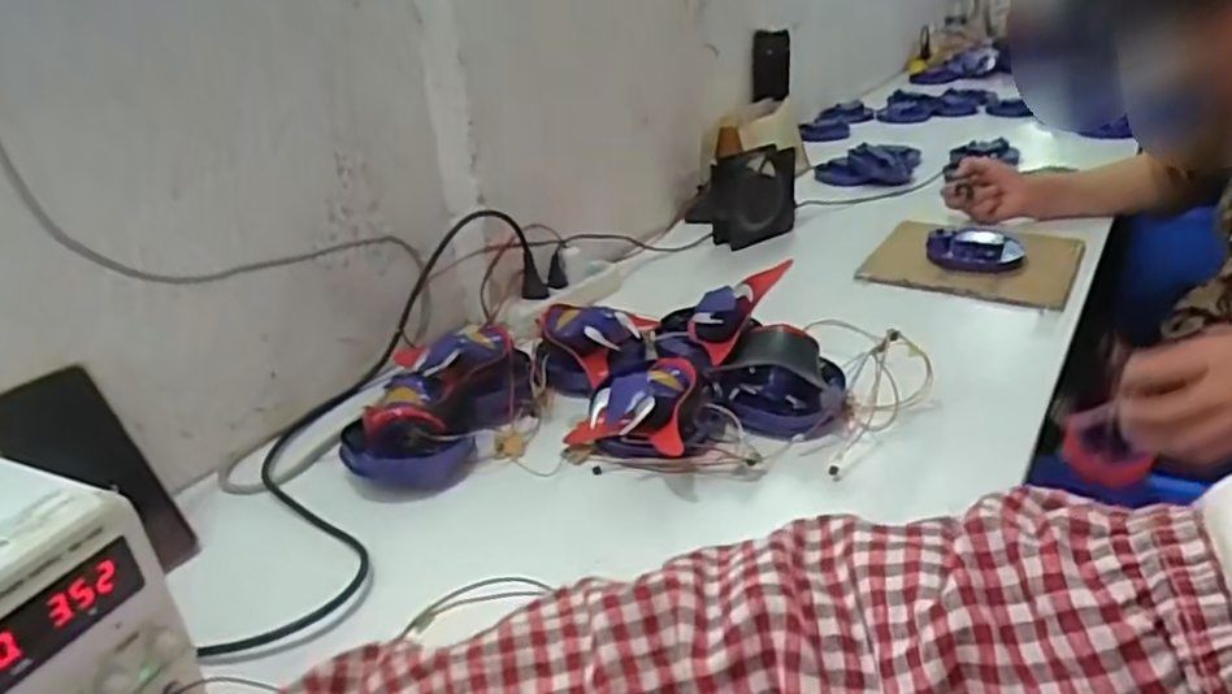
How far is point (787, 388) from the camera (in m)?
0.66
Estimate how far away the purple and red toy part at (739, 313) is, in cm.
77.1
